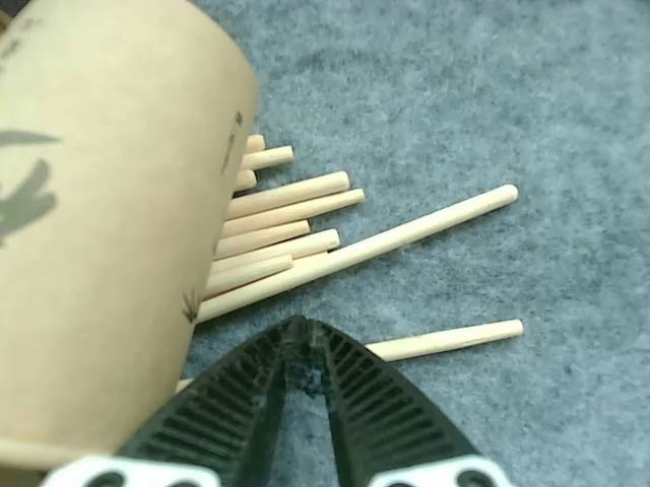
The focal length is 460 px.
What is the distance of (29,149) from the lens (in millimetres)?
75

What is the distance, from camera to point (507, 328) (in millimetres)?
131

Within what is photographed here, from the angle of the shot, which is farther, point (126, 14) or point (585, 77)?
point (585, 77)

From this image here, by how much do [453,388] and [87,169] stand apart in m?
0.107

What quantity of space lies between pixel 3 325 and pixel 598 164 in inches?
5.99

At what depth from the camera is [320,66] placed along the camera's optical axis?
0.149 m

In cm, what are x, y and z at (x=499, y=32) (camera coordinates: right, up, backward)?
(5.3, 6.8, -14.9)

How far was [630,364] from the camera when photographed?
131 mm

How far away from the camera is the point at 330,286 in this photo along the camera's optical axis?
0.451 ft

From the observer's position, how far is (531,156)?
141 mm

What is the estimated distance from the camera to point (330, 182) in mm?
139

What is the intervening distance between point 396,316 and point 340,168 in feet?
0.159

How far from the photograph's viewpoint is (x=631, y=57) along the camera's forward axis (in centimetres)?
14.6

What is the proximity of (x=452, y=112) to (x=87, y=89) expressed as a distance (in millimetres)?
104

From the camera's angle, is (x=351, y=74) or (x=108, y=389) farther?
(x=351, y=74)

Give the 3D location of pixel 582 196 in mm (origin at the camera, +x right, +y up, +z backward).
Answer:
(74, 14, -138)

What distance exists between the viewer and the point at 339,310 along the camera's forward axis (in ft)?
0.447

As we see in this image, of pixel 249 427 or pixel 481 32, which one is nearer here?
pixel 249 427

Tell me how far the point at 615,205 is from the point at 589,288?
27 mm

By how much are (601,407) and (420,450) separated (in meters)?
0.078

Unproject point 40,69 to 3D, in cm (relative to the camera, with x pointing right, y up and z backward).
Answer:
(-5.1, 3.0, -7.9)
